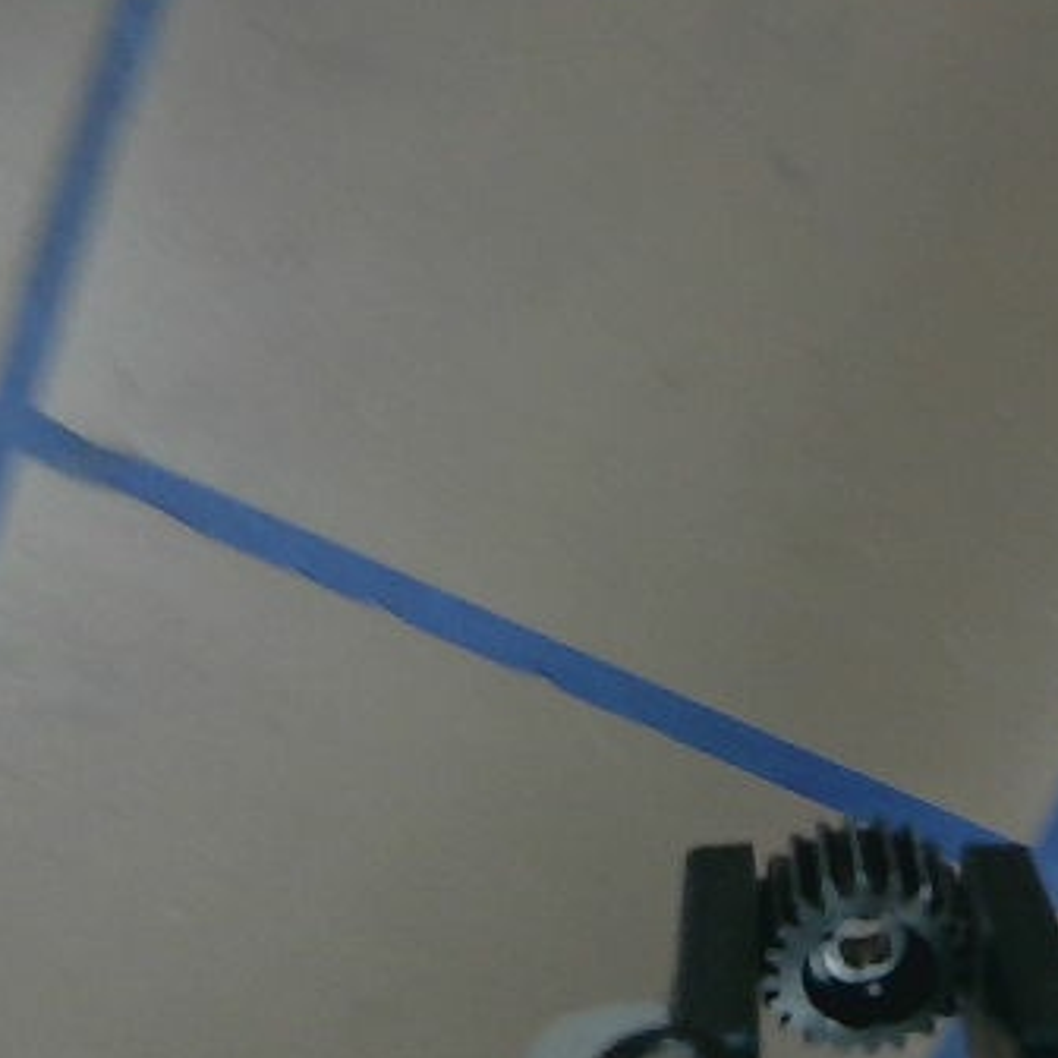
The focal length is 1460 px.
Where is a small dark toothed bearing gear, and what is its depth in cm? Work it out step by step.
Position in the image: (864, 933)
Edge pixels: (860, 1046), (866, 826)
Span in the image = √((866 − 860)² + (1046 − 826)²) = 220 px
Real span ≈ 2.1 cm
Depth = focal length × real span ÷ span in the image = 1460 × 2.1 ÷ 220 = 13.9 cm
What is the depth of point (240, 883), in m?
0.324
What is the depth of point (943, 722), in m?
0.314
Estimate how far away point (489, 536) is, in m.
0.309
